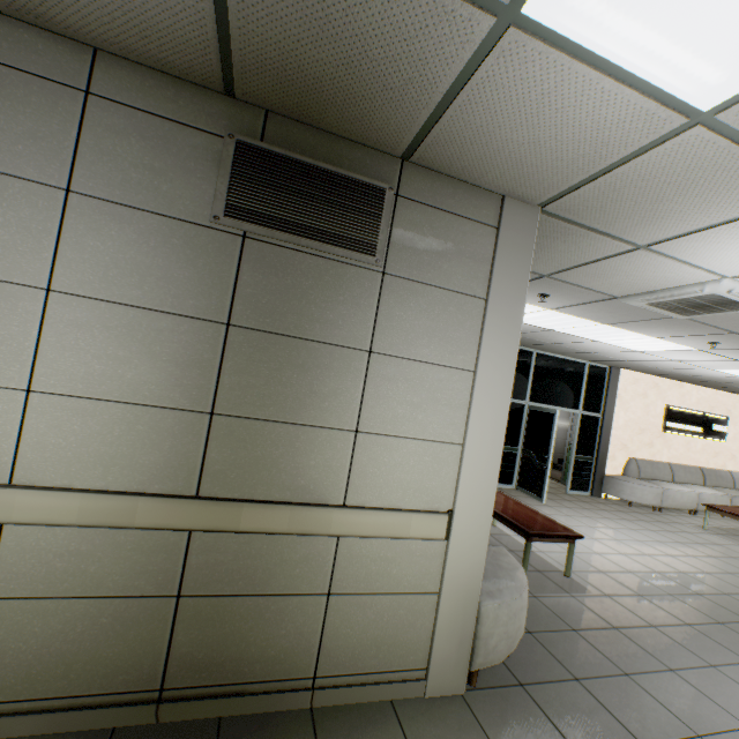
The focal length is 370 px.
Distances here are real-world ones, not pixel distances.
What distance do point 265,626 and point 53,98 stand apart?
9.52ft

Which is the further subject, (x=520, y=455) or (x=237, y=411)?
(x=520, y=455)

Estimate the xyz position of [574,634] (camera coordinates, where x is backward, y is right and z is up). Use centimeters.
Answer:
(-330, 183, -237)

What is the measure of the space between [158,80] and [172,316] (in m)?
1.20

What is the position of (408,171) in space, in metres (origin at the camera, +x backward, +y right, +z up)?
(-2.28, 0.24, 1.22)

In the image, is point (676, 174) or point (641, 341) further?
point (641, 341)

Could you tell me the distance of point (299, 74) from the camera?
173 centimetres

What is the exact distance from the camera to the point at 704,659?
3.25 m

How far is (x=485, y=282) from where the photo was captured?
2457mm

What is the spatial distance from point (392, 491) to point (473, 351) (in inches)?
41.1

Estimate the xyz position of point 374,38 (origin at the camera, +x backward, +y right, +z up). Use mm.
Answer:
(-1481, 21, 1326)

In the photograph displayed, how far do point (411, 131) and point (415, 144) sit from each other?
13 centimetres

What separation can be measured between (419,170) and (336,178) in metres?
0.55

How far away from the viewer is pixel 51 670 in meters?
1.80

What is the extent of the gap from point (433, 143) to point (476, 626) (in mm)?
3021

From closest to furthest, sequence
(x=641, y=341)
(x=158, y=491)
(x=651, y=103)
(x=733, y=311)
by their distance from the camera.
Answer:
(x=651, y=103) < (x=158, y=491) < (x=733, y=311) < (x=641, y=341)

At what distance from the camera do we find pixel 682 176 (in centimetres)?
197

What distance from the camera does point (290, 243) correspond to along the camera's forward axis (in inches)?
81.3

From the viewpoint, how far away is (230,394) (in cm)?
201

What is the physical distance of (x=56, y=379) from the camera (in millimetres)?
1779

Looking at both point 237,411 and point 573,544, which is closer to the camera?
point 237,411

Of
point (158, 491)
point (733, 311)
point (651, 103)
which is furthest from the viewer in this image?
point (733, 311)

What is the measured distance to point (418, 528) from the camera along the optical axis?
229 centimetres
